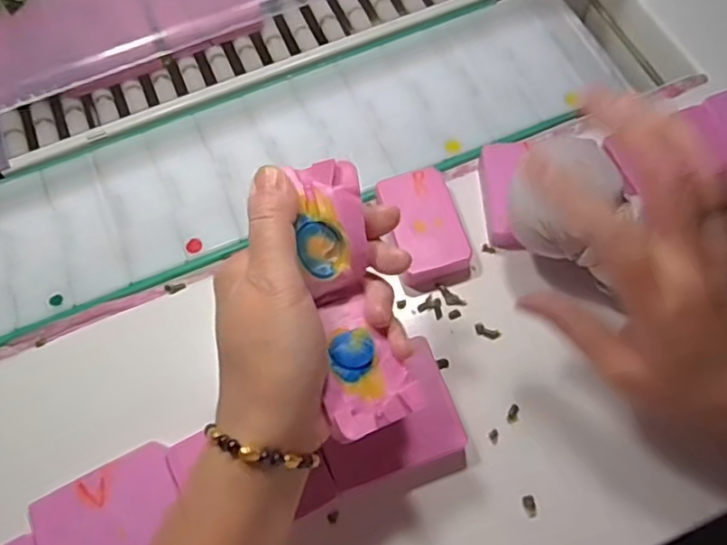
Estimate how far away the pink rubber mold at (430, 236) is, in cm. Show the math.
Endpoints: (408, 172), (443, 284)
Real size ≈ 7.7 cm
Apparent size = sqrt((443 - 408)^2 + (284 - 172)^2) = 117 px
Focal length ≈ 610 px
Depth = focal length * real size / apparent size = 610 * 7.7 / 117 = 40.1 cm
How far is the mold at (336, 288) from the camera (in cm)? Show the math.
Endpoints: (305, 168), (380, 429)
Real size ≈ 12.9 cm
Apparent size = sqrt((380 - 305)^2 + (429 - 168)^2) = 272 px
Depth = focal length * real size / apparent size = 610 * 12.9 / 272 = 28.9 cm
